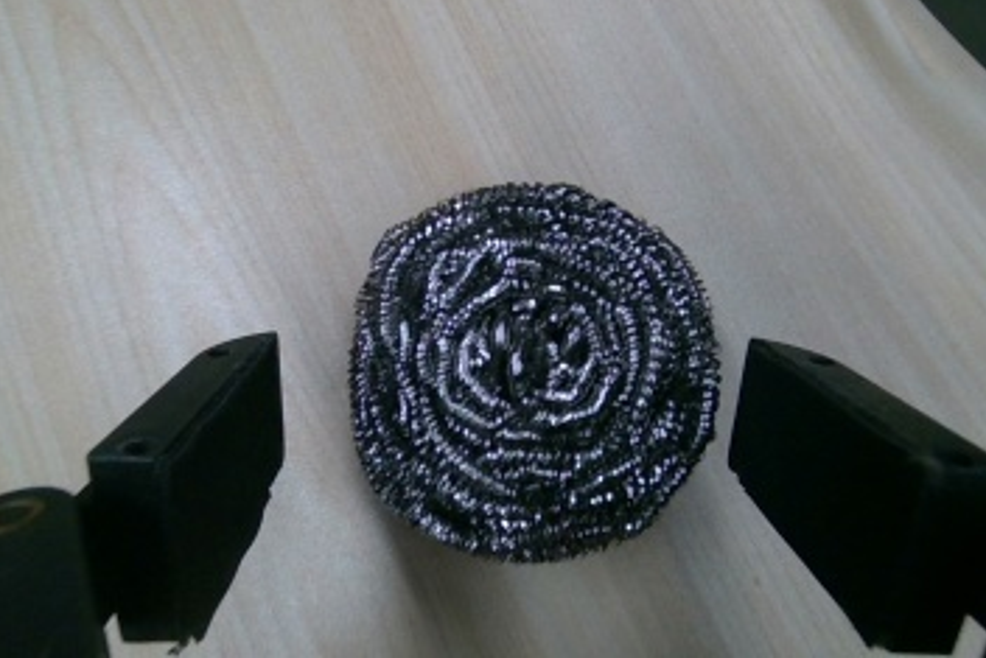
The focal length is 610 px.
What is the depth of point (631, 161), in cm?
12.6
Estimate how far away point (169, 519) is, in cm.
6.4
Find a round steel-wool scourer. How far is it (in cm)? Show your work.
Location: (536, 368)
Endpoints: (533, 186), (533, 561)
Span in the image = 561 − 186 = 375 px
Physical span ≈ 5.5 cm
Depth = focal length × physical span ÷ span in the image = 610 × 5.5 ÷ 375 = 8.9 cm
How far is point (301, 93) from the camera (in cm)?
13.2
